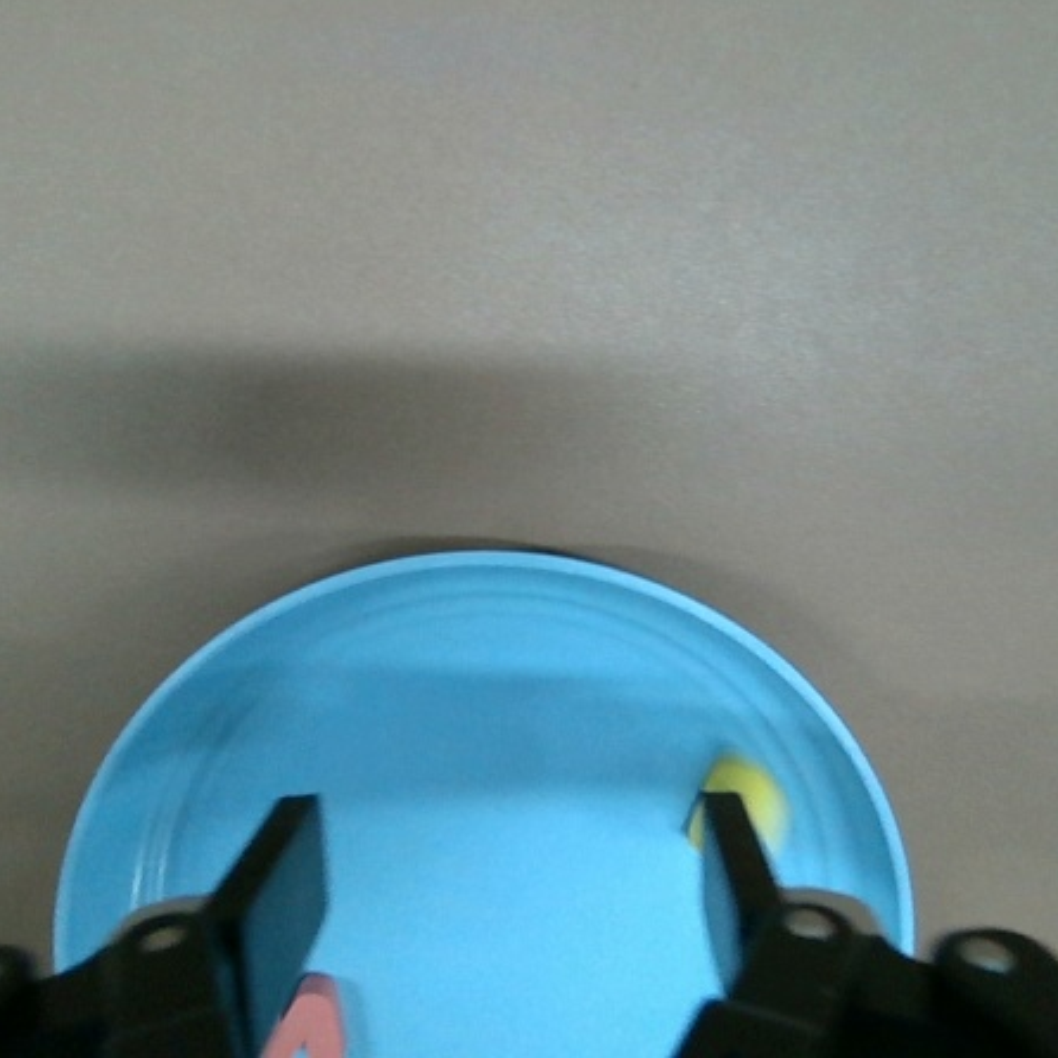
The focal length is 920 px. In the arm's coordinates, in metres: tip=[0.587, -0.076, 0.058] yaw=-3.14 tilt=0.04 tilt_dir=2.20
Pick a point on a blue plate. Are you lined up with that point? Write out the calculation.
Blue plate: pixel (506, 724)
Spot straight below the gripper: (519, 707)
Offset right in the picture ≈ -0.003 m
Offset up in the picture ≈ -0.005 m
Picture right, in the arm's axes = (cos(yaw), sin(yaw)) = (cos(-3.14), sin(-3.14)) = (-1.000, -0.002)
Picture up, in the arm's axes = (-sin(yaw), cos(yaw)) = (0.002, -1.000)
Move = offset right * picture right + offset up * picture up = -0.003 * (-1.000, -0.002) + (-0.005) * (0.002, -1.000) = (0.003, 0.005) m
New position = tip + move = (0.587, -0.076) + (0.003, 0.005) = (0.590, -0.071) m
Length of the move = sqrt(0.003^2 + 0.005^2) = 0.006 m
Lined up (within 0.02 m)? 0.006 < 0.02, so yes
